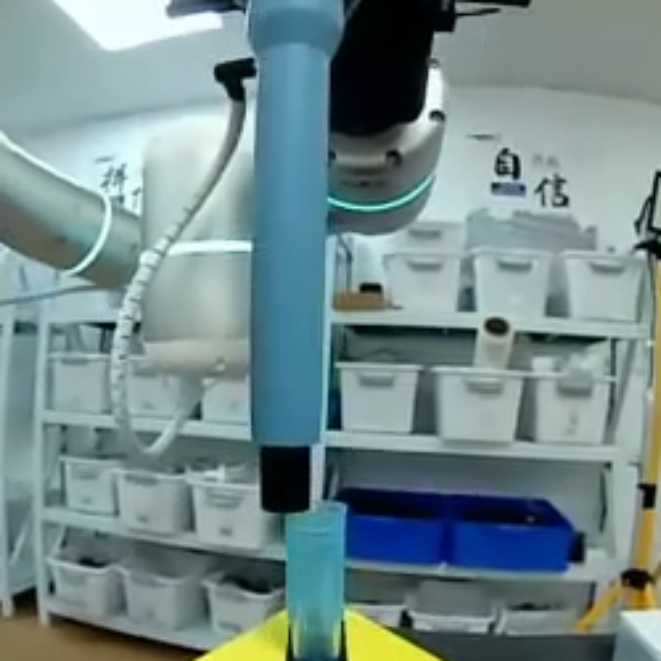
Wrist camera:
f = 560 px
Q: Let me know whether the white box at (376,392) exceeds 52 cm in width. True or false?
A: False
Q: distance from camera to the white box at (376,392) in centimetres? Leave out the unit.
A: 189
